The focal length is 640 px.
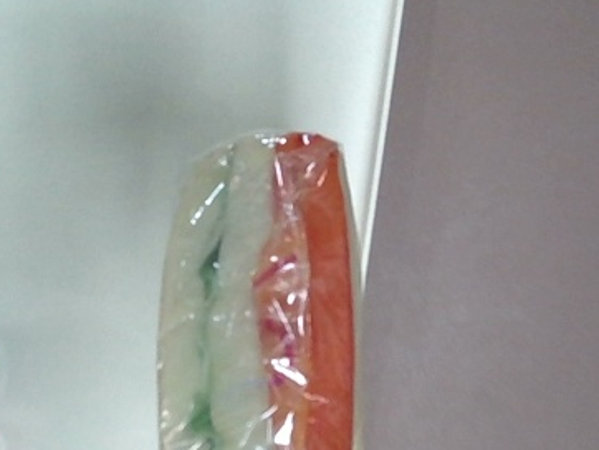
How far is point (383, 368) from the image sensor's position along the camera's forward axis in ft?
1.16

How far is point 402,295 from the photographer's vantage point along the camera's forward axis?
0.35 m

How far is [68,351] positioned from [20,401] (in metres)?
0.04

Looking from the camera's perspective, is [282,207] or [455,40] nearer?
[282,207]

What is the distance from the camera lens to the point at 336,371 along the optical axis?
12.6 centimetres

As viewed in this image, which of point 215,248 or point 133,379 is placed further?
point 133,379

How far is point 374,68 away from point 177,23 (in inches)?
4.19

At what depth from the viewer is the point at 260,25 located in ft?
1.13

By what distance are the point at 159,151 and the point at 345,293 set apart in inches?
9.39

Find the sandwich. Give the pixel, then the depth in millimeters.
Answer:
(260, 391), 117 millimeters

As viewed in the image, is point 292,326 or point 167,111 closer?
point 292,326

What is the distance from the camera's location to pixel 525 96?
1.120ft

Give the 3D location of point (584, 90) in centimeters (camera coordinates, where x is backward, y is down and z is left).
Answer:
(-34.0, -7.1, -15.1)

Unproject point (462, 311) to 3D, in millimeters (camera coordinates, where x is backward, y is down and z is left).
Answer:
(-349, 48, -90)

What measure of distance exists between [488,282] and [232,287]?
25.3 centimetres

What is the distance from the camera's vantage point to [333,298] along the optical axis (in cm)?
13.0

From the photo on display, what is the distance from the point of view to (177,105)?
0.35m

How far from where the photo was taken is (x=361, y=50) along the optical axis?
342 mm
